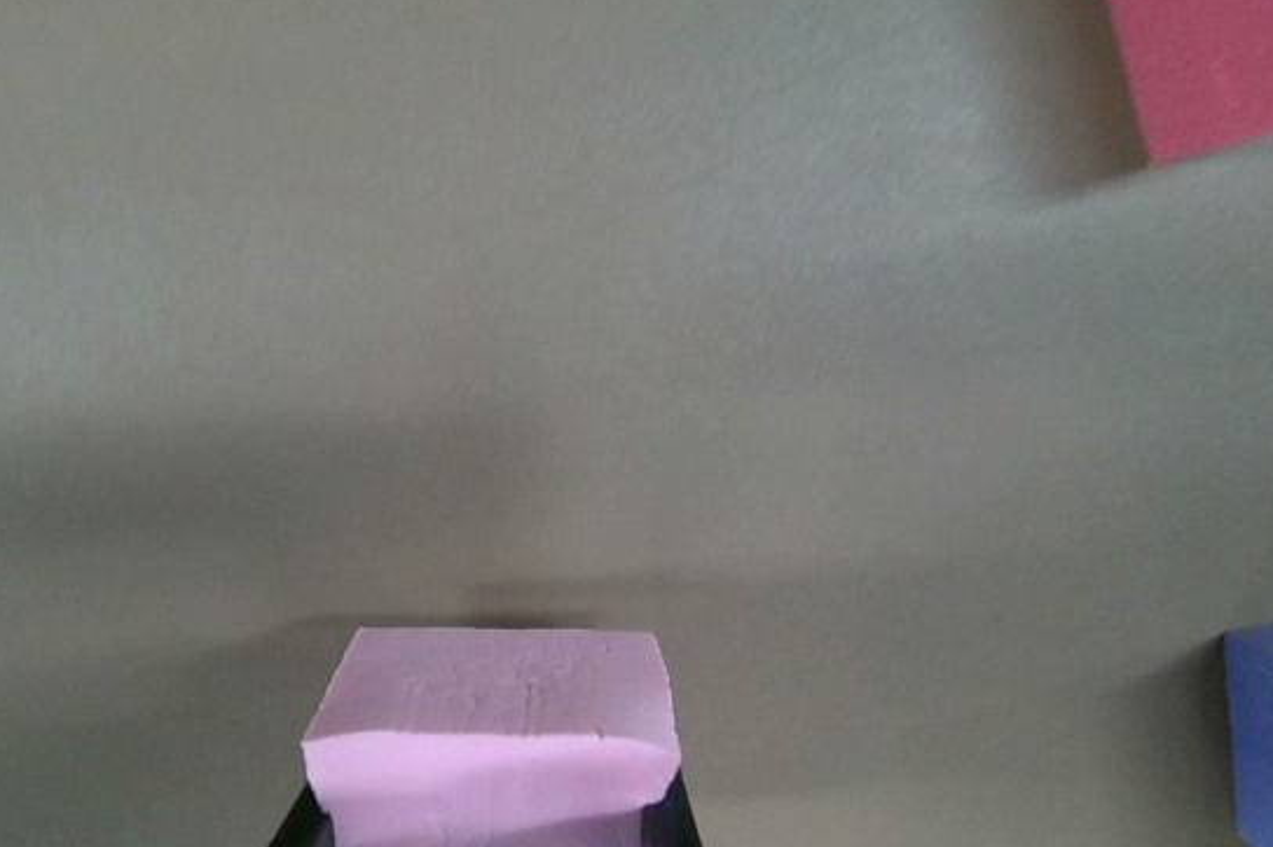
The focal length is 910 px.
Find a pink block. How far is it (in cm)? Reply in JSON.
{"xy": [485, 763], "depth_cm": 13.2}
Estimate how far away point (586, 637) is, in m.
0.182
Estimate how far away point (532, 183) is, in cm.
21.2
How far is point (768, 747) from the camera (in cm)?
23.8
